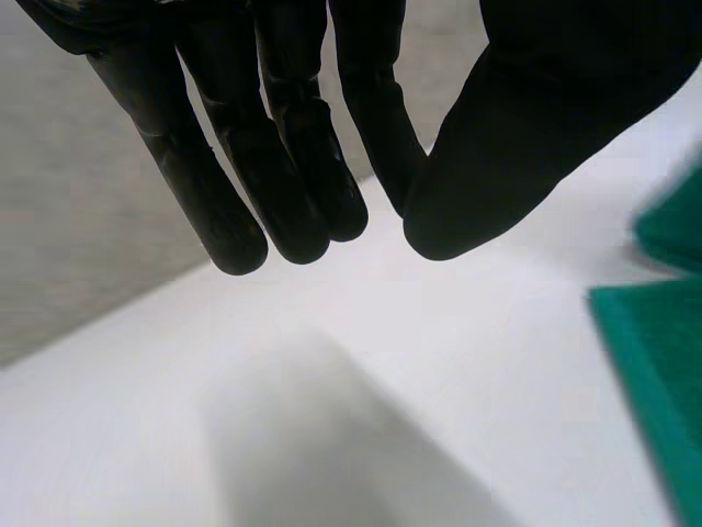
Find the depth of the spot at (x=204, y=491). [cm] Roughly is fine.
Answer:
24 centimetres.
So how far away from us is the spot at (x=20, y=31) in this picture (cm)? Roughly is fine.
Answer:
44 centimetres.
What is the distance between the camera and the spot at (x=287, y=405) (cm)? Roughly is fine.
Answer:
29 centimetres.
